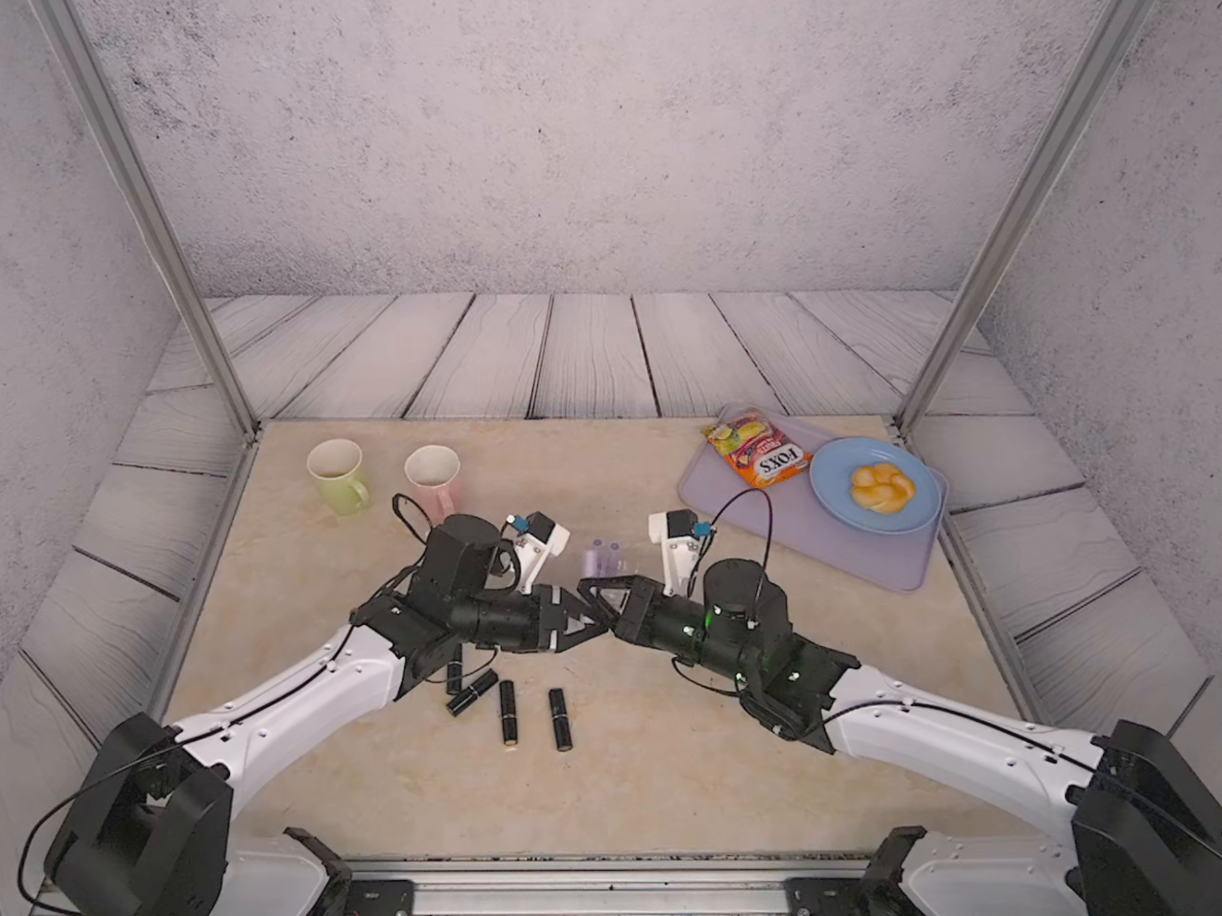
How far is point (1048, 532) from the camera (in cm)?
93.7
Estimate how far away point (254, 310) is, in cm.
109.7
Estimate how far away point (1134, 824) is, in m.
0.41
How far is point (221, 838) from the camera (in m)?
0.43
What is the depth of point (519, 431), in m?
1.23
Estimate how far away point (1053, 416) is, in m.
0.93
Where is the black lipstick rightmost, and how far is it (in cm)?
(560, 715), 88.3 cm
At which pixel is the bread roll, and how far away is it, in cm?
(882, 488), 108.9 cm
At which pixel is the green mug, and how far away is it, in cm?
(331, 463), 106.9 cm
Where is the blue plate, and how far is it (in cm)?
(877, 487), 108.3 cm
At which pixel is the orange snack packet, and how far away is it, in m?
(754, 447), 1.148 m
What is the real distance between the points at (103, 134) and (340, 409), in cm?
52.9
